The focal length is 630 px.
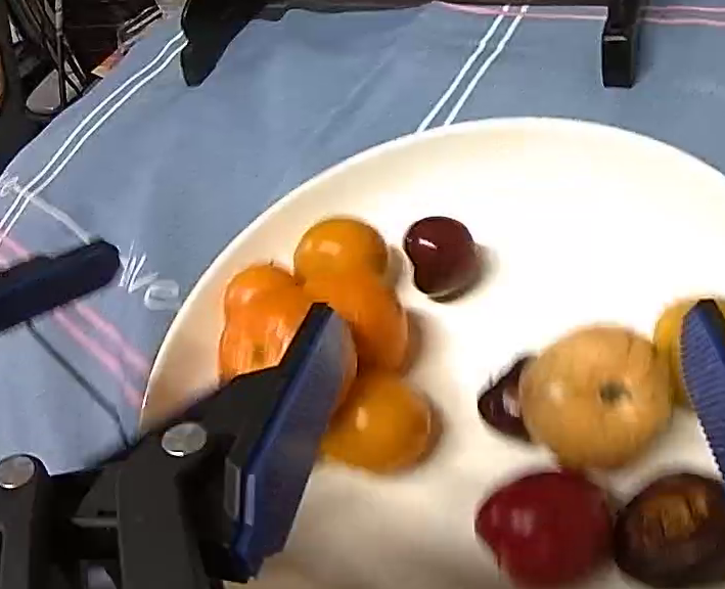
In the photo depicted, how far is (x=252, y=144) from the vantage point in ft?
1.252

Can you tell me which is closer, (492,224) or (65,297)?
(65,297)

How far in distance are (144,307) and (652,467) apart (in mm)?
250

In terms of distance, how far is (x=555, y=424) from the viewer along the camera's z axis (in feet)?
0.569

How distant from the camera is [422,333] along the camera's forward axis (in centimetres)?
25.3

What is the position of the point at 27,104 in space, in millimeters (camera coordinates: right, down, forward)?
(-1148, -536, 1817)

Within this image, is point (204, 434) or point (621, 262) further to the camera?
point (621, 262)

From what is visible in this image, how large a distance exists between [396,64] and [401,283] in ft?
0.587

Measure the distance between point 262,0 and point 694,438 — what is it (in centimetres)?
46.2

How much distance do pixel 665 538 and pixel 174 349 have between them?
0.654 ft

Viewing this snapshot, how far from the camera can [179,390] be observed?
0.844 feet

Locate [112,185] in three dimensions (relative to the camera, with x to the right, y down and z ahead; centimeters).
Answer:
(-18.1, -6.7, 42.1)

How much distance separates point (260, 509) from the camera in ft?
0.266

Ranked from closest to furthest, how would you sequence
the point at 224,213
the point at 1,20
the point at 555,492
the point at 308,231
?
1. the point at 555,492
2. the point at 308,231
3. the point at 224,213
4. the point at 1,20

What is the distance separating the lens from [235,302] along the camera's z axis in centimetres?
25.3

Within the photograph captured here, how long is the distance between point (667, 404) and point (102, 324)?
29.2 centimetres

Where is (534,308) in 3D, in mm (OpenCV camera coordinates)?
(66, 6, 239)

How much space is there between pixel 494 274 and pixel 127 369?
0.617 feet

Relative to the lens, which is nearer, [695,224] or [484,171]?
[695,224]

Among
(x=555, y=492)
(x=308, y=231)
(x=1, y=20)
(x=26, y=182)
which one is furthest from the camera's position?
(x=1, y=20)

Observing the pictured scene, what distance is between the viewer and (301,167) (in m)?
0.348

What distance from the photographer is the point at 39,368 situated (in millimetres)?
335

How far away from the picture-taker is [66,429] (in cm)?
30.3
